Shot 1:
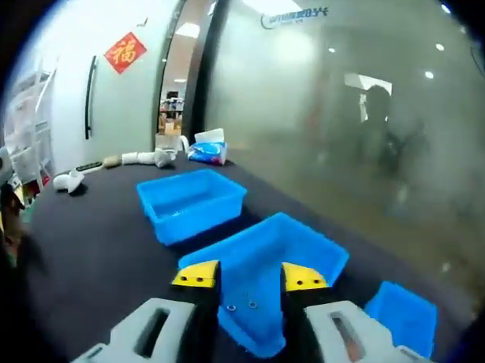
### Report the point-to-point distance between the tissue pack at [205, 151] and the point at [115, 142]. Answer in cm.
134.3 cm

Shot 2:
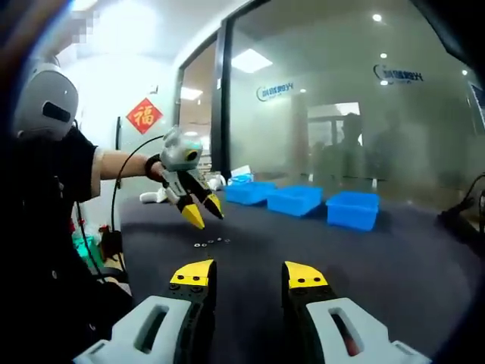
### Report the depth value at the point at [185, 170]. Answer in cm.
31.0 cm

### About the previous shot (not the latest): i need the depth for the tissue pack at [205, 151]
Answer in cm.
51.4 cm

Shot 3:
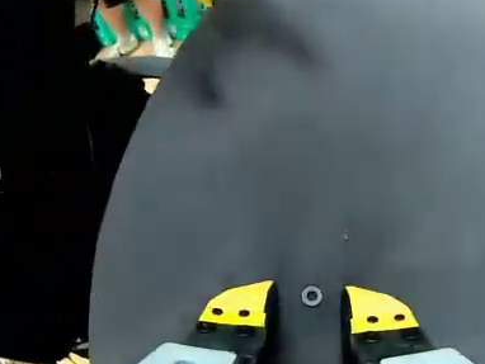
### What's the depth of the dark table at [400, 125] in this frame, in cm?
14.2 cm

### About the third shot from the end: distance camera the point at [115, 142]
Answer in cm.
122.2 cm

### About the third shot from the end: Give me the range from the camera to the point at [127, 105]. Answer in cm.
115.0 cm

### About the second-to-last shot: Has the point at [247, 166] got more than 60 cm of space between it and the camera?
yes

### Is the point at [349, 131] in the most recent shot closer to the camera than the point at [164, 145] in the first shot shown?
yes

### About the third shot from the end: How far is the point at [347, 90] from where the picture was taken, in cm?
26.3 cm

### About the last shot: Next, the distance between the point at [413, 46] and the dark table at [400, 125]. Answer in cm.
8.8 cm

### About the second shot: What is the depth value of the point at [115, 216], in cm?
128.8 cm

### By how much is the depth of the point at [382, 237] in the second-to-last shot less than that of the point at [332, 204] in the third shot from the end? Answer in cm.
13.0 cm

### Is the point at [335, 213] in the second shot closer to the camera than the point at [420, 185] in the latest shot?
no

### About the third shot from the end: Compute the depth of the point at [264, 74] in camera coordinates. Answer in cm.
41.3 cm

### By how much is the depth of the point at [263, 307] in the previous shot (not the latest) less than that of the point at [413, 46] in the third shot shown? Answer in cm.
3.9 cm

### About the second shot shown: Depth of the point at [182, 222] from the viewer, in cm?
36.0 cm

